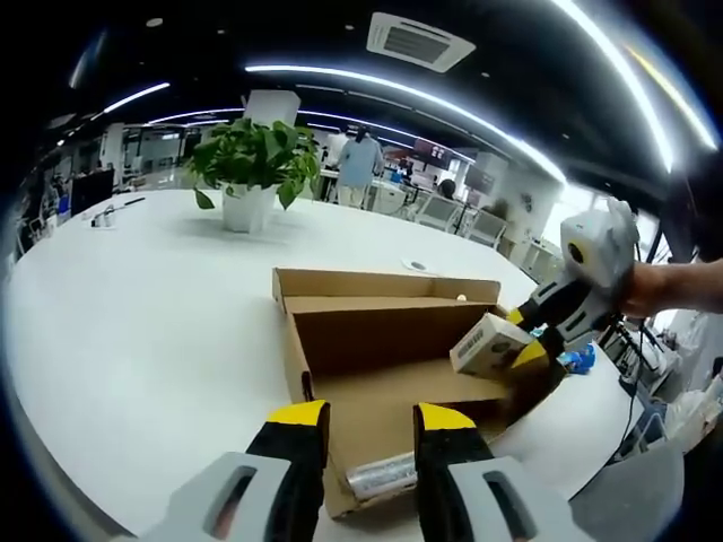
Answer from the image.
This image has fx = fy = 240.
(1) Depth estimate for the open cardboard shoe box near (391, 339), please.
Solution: 26.3 cm
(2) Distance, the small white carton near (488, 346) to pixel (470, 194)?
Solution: 366.0 cm
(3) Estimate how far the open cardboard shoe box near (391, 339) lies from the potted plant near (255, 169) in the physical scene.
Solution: 44.5 cm
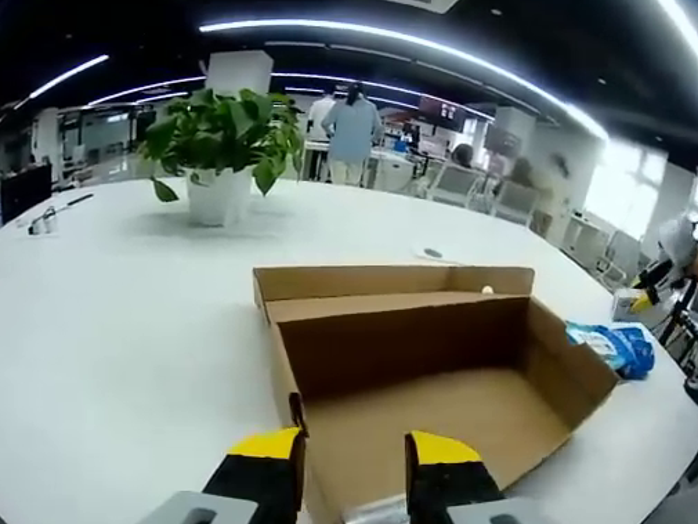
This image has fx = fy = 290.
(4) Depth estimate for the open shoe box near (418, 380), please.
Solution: 27.2 cm
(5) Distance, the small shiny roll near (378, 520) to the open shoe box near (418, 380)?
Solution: 16.2 cm
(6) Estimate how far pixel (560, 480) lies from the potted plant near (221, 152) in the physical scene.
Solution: 66.2 cm
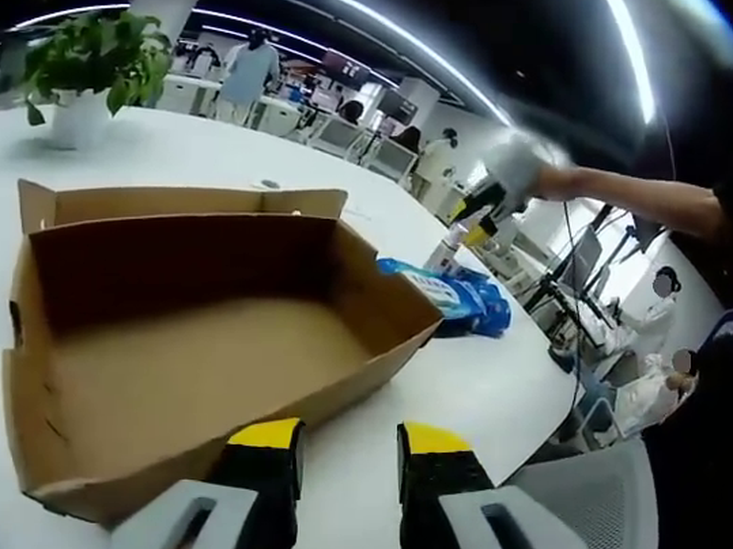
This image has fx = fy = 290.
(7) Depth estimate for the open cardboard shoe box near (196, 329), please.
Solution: 20.5 cm
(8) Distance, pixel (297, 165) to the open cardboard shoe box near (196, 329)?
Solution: 65.1 cm
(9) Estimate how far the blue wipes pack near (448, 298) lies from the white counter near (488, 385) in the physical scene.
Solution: 14.0 cm
